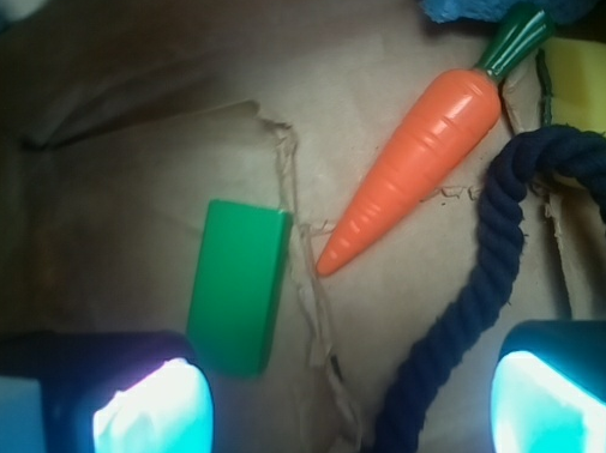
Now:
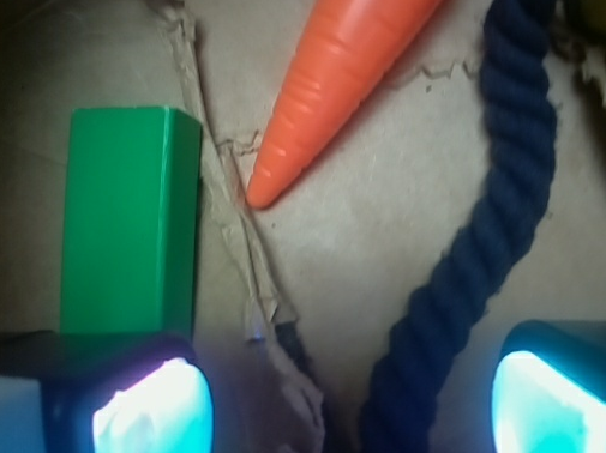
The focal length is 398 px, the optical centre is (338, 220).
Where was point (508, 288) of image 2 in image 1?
[477, 345]
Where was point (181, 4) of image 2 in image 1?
[288, 127]
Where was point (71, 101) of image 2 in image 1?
[195, 180]
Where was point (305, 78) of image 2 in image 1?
[369, 201]
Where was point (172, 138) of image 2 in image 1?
[281, 231]
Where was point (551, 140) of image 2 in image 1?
[518, 256]
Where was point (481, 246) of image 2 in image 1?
[464, 318]
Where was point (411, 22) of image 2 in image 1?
[442, 177]
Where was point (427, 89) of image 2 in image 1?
[442, 204]
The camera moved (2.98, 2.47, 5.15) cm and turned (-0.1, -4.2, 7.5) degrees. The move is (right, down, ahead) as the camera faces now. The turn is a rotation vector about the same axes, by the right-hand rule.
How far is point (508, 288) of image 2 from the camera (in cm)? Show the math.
Same point in image 1: (477, 345)
Lens distortion: small
Corrected for the turn = (477, 345) rotated by (0.1, 4.2, -7.5) degrees = (526, 326)
Parallax in y = 326 - 288 = 38 px
Pixels from centre = 326 - 220 = 106 px
Depth = (focal length * move down - pixels from centre * move ahead) / parallax = (398 * 2.47 - 106 * 5.15) / 38 = (983.06 - 545.9) / 38 = 437.16 / 38 = 11.5 cm
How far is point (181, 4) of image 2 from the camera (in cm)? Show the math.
Same point in image 1: (288, 127)
Lens distortion: too large to triangulate
Estimated depth ≈ 10.5 cm
